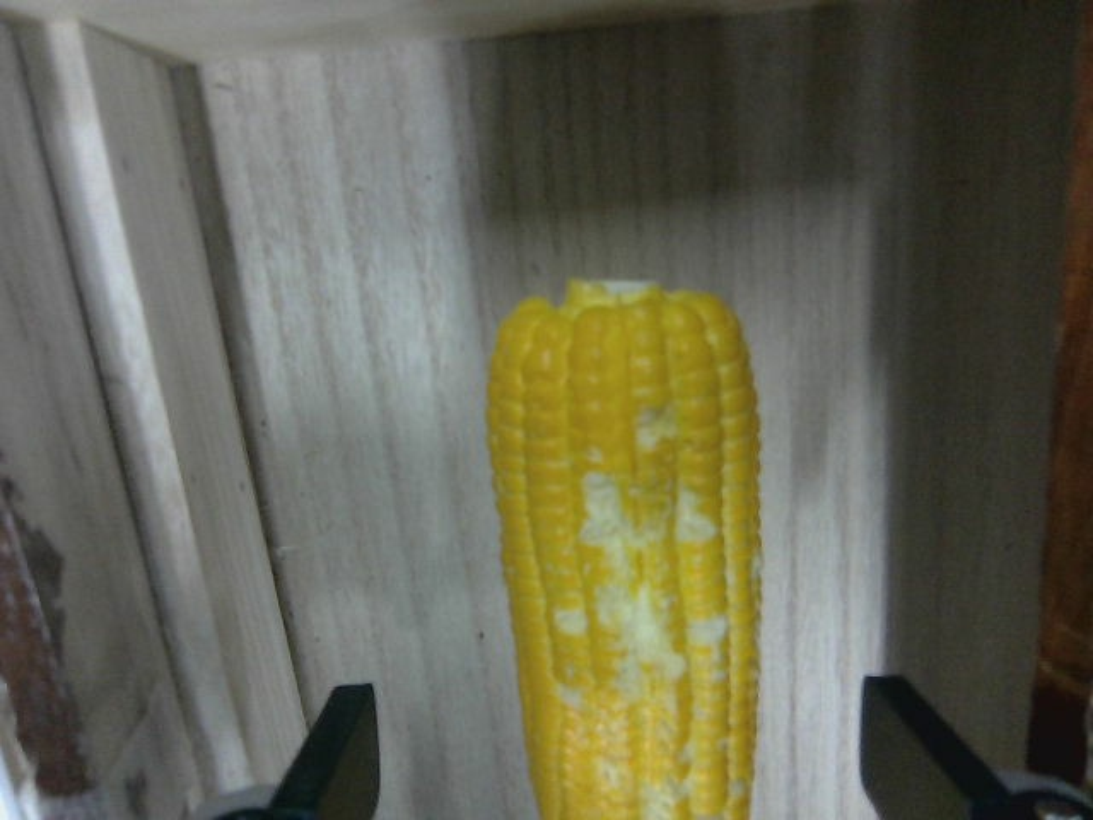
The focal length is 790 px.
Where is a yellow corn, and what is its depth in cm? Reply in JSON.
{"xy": [624, 426], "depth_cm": 11.3}
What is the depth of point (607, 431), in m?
0.114
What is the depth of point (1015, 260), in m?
0.177
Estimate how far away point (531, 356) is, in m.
0.118
